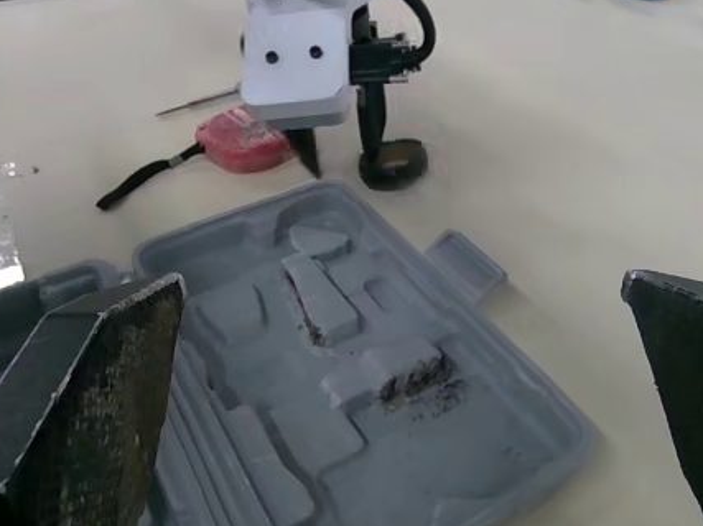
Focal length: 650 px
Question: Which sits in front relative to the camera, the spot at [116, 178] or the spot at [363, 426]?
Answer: the spot at [363, 426]

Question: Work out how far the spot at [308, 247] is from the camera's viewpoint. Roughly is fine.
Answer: 32 cm

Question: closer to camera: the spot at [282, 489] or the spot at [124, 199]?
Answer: the spot at [282, 489]

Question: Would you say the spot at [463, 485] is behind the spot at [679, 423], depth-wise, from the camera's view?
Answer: yes

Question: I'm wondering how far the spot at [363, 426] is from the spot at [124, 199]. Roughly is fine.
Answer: 22 cm

